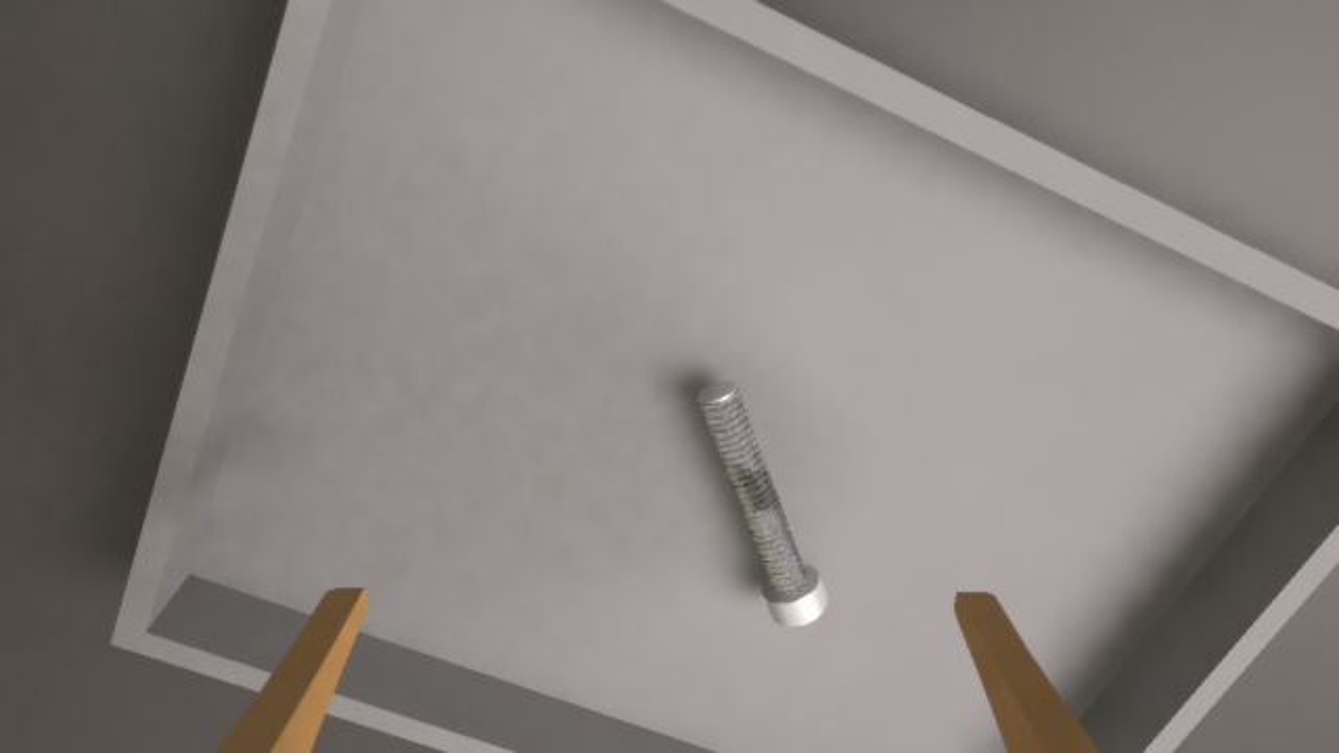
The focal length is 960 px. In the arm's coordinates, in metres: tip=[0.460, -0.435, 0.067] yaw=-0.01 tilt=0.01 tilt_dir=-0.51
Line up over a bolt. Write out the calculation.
Bolt: at (762, 509)
Where the gripper would land: (660, 495)
Gap right in the picture ≈ 0.020 m
Gap up in the picture ≈ 0.002 m
Picture right, in the arm's axes = (cos(yaw), sin(yaw)) = (cos(-0.01), sin(-0.01)) = (1.000, -0.010)
Picture up, in the arm's axes = (-sin(yaw), cos(yaw)) = (0.010, 1.000)
Move = gap right * picture right + gap up * picture up = 0.020 * (1.000, -0.010) + 0.002 * (0.010, 1.000) = (0.020, 0.002) m
New position = tip + move = (0.460, -0.435) + (0.020, 0.002) = (0.480, -0.433) m
Length of the move = sqrt(0.020^2 + 0.002^2) = 0.02010 m
Lined up before moving (within 0.02 m)? 0.02010 >= 0.02, so no
